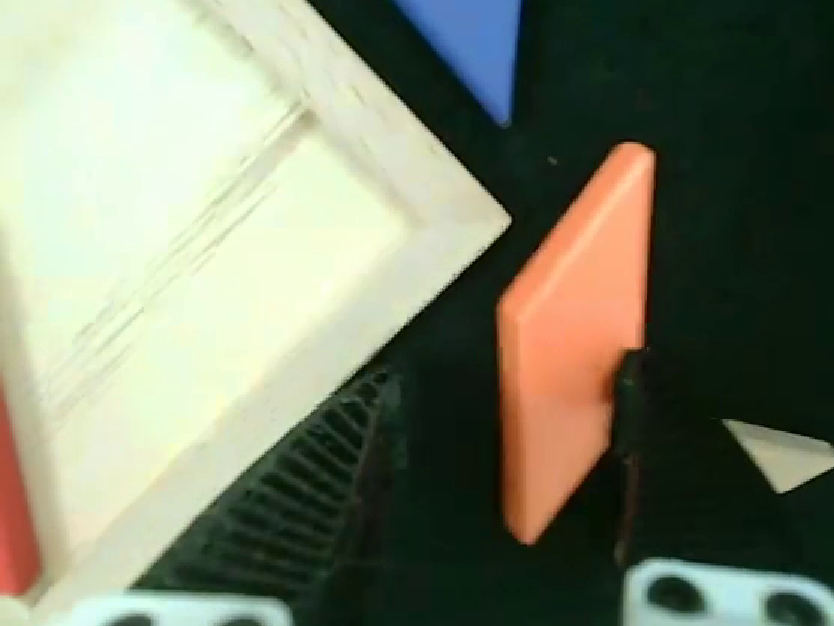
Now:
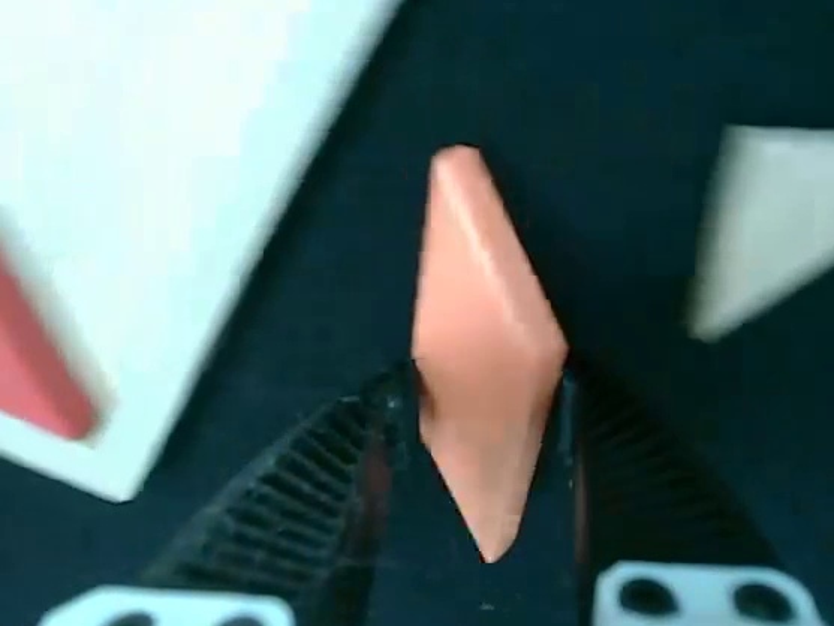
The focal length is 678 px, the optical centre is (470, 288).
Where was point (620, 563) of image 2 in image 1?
on the gripper
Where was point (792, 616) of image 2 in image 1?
on the gripper
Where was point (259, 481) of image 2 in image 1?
on the gripper
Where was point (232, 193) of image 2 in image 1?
[268, 384]
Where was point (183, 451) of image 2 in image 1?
hidden
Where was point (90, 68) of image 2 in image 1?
[172, 254]
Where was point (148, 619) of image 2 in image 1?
on the gripper
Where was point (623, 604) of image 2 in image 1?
on the gripper
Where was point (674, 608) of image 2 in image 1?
on the gripper
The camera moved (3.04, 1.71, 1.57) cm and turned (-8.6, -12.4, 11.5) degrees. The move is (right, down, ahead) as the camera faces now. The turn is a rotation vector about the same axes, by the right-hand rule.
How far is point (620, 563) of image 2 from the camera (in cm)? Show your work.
In image 1: it moves with the camera, so can't triangulate
Estimated depth ≈ 8.2 cm
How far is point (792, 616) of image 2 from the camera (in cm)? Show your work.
In image 1: it moves with the camera, so can't triangulate
Estimated depth ≈ 7.5 cm
